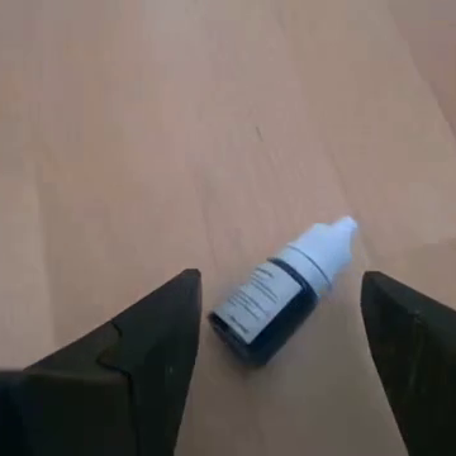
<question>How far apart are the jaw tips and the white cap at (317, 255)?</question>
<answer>Around 1.4 centimeters, I'd say.</answer>
